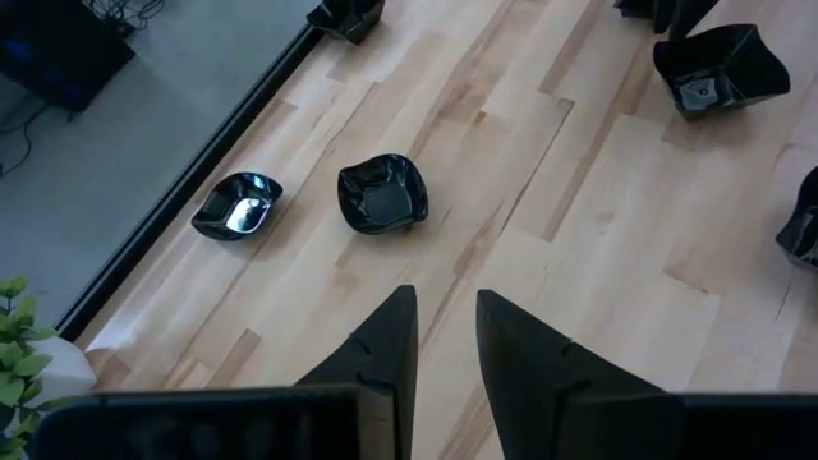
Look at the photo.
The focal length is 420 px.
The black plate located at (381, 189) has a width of 85 mm.
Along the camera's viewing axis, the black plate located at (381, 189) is 421 mm out.
